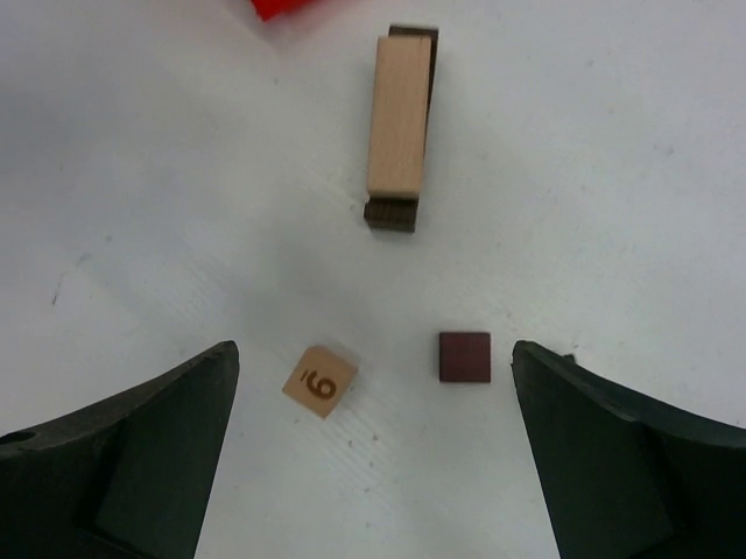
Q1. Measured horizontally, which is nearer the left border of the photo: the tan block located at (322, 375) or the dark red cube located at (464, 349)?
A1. The tan block

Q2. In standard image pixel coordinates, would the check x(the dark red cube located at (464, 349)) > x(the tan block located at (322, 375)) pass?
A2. Yes

